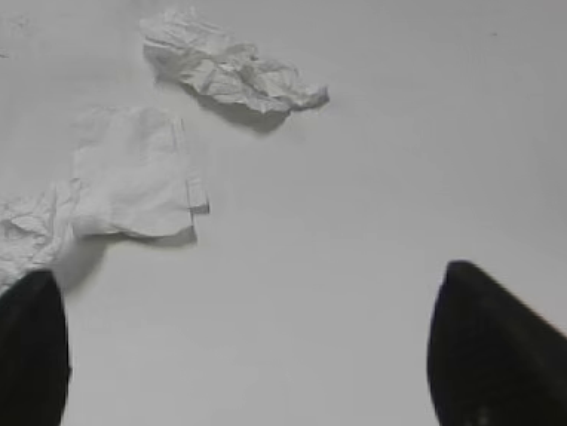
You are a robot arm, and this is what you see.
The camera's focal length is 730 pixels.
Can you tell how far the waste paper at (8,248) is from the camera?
33.7 centimetres
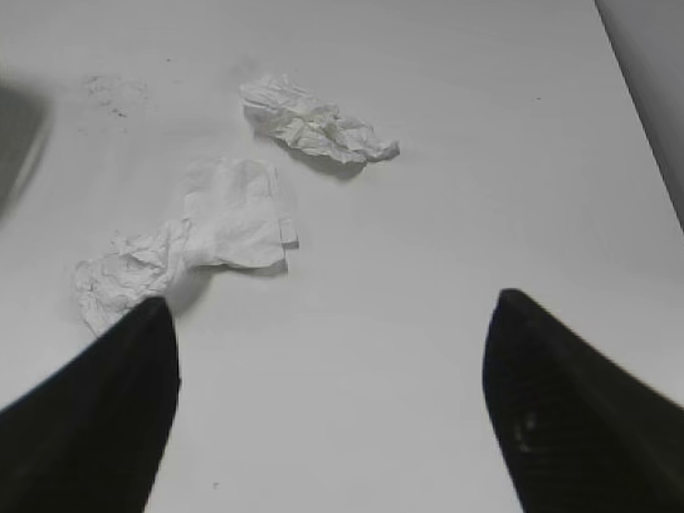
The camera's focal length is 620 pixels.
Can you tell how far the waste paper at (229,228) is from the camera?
37.8 centimetres
